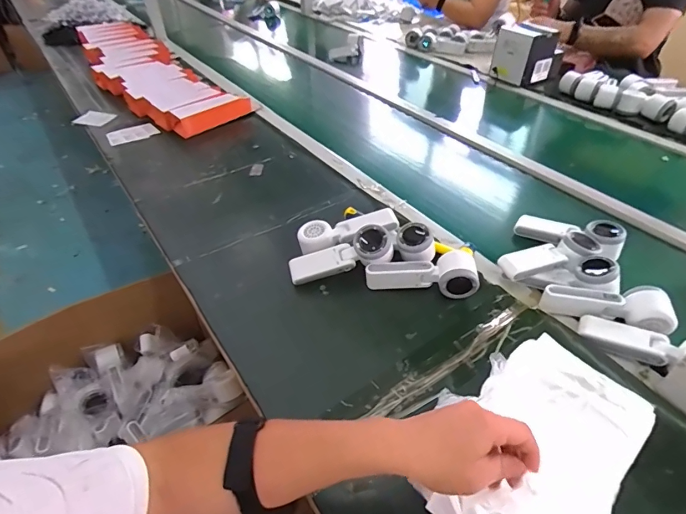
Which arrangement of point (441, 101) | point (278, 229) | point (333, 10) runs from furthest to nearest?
point (441, 101) → point (333, 10) → point (278, 229)

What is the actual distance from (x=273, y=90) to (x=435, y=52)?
2.054 ft

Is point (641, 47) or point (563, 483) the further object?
point (641, 47)

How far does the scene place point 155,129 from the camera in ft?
3.68

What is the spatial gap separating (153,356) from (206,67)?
0.96 m

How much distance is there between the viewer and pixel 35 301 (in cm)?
172.2

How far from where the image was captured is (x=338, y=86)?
1.62 m

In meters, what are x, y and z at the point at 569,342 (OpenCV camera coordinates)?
(0.306, 0.115, 0.573)

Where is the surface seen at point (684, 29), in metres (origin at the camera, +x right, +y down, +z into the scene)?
(1.499, -0.999, 1.856)

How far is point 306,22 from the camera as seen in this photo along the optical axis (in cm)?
211.0

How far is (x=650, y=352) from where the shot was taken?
0.55 meters

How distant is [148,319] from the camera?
90.8cm

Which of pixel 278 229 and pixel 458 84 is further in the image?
pixel 458 84

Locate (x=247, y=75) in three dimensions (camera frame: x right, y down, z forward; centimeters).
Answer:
(-36.5, -69.4, 161.5)

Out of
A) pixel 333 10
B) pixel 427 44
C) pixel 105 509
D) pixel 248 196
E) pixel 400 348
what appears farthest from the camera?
pixel 333 10

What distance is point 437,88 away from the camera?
2076 millimetres

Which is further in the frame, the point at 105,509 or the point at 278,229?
the point at 278,229

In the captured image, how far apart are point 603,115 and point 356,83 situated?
862 millimetres

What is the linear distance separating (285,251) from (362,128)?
1122mm

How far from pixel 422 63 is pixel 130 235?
1.45 meters

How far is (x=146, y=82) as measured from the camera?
1.26m

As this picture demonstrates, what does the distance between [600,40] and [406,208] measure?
3.290ft

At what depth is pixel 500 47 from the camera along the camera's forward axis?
50.54 inches
